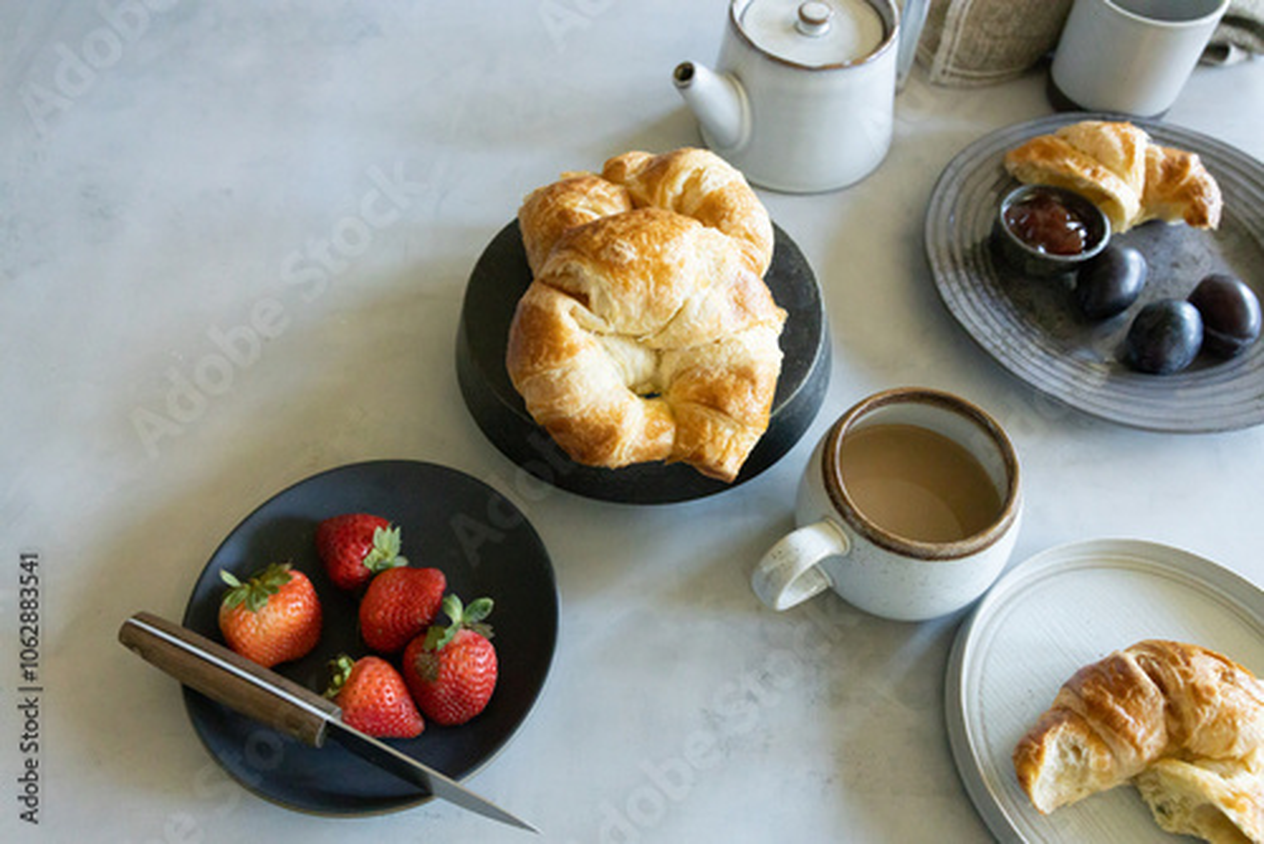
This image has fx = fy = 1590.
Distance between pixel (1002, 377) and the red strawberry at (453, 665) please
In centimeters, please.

approx. 32.4cm

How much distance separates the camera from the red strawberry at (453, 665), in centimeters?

approx. 65.8cm

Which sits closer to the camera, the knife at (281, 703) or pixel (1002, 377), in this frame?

the knife at (281, 703)

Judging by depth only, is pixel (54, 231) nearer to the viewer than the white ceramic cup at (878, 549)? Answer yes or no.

no

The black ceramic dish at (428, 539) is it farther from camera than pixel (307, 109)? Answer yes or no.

no

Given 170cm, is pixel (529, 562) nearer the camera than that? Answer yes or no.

yes

